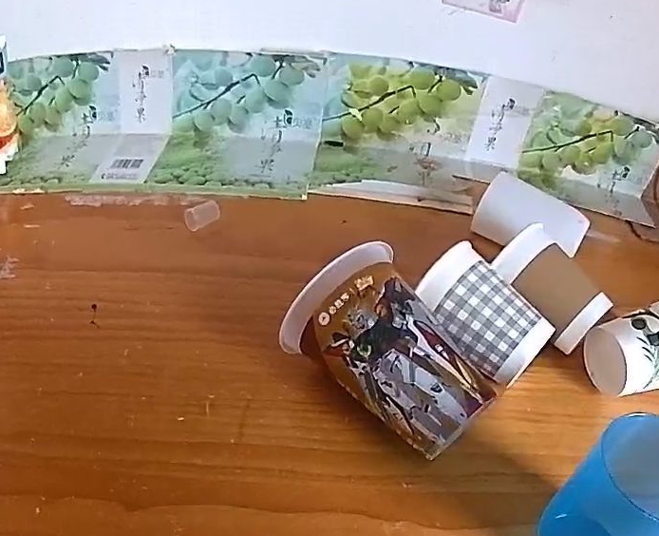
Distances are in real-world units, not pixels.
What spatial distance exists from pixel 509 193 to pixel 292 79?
23.7 cm

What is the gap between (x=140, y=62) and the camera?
1.785 feet

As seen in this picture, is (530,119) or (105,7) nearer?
(105,7)

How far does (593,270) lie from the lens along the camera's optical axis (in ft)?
1.618

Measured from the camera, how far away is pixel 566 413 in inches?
14.37

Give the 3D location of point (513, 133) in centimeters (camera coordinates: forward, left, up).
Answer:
(57.6, -18.2, 14.6)

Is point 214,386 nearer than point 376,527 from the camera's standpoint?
No

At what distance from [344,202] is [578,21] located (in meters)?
0.283

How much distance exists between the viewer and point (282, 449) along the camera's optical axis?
0.328m

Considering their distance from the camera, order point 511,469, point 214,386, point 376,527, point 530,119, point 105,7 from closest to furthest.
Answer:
point 376,527 < point 511,469 < point 214,386 < point 105,7 < point 530,119

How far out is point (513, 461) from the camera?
33.3 cm

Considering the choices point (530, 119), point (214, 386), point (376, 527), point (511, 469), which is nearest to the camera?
point (376, 527)

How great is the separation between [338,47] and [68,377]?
1.216ft

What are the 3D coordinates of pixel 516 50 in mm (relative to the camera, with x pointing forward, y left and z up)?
(519, -166, 218)

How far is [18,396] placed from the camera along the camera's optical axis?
0.342 m

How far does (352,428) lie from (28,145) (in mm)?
489

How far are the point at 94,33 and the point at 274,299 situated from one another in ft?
1.140

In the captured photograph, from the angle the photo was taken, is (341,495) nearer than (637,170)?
Yes

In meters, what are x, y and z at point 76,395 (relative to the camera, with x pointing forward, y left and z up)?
(0.346, 0.165, -0.072)

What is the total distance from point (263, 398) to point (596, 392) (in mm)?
236

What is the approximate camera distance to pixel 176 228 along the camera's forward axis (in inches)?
18.78

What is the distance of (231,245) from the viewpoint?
46.4 centimetres

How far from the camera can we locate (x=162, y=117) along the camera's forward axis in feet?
1.919
